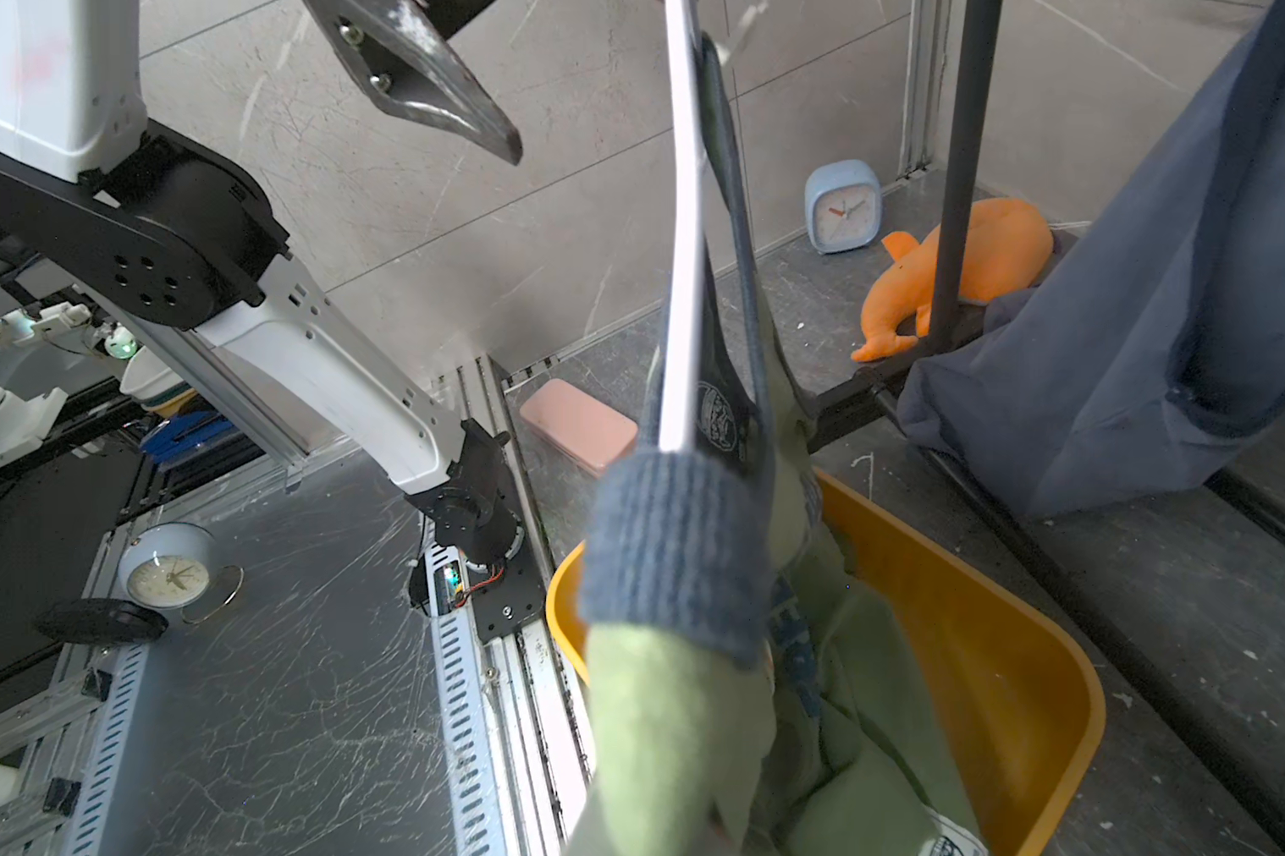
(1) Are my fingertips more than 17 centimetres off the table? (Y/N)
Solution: Y
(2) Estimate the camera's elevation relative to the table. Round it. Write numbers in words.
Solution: Forty-eight centimetres
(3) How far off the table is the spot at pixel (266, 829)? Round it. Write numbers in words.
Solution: Zero centimetres
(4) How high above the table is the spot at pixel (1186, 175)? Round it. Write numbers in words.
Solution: Thirty-four centimetres
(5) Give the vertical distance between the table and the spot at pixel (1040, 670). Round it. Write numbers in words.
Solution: Four centimetres
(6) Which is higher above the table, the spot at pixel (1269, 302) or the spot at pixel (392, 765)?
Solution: The spot at pixel (1269, 302)
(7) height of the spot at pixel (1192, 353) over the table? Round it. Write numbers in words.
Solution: Twenty-nine centimetres
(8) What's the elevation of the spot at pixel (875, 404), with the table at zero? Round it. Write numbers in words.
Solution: Two centimetres
